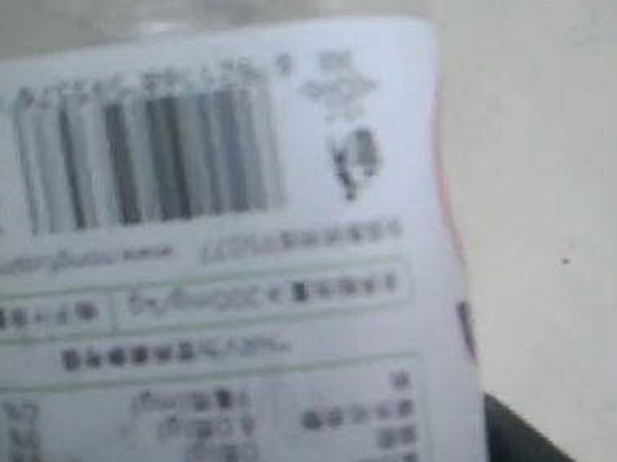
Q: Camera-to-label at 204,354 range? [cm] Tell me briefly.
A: Looks like 7.5 cm.
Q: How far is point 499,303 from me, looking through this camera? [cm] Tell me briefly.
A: 14.3 cm, roughly.
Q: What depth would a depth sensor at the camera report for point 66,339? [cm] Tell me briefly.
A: Roughly 7.5 cm.
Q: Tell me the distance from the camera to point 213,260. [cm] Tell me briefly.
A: Roughly 7.5 cm.
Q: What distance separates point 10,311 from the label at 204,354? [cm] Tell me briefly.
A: Somewhere around 1.9 cm.
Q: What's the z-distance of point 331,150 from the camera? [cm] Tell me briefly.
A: Roughly 7.6 cm.
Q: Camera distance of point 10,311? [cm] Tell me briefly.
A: Close to 7.6 cm.
